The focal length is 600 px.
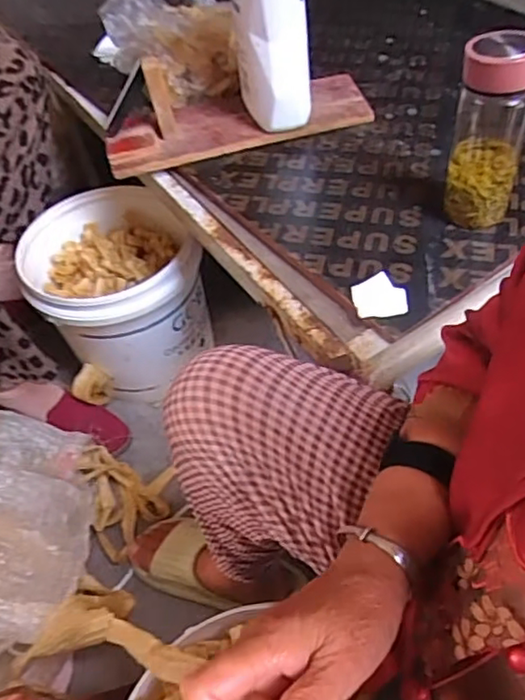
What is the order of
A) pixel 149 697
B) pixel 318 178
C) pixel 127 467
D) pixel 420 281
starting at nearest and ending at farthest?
pixel 149 697 < pixel 420 281 < pixel 318 178 < pixel 127 467

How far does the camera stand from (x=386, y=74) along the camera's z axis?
3.024 feet

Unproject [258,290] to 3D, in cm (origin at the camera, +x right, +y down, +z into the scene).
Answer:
(-0.3, -6.5, 66.1)

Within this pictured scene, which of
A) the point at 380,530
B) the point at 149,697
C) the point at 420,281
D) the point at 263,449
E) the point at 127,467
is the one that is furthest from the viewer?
the point at 127,467

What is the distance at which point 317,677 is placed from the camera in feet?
0.89

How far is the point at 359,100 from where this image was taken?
851 mm

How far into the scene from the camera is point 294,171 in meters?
0.77

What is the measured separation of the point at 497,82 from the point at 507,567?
45.7cm

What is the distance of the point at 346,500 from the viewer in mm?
458

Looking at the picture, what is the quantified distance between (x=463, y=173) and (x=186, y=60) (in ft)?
1.54

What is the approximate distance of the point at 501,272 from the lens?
608 mm

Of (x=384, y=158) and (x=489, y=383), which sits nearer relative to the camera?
(x=489, y=383)

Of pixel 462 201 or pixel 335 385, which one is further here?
pixel 462 201

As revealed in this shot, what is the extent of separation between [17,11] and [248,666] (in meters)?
1.25

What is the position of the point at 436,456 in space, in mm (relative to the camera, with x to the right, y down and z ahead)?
(110, 67, 370)

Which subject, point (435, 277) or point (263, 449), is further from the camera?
point (435, 277)

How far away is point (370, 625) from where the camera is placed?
0.957ft

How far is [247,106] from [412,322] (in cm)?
42.1

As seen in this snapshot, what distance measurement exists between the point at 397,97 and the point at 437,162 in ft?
0.57

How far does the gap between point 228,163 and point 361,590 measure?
24.36 inches

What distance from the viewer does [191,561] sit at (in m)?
0.76

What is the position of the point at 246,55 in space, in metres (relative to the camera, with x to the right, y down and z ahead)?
(-0.018, -0.358, 0.746)

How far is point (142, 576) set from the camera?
833mm
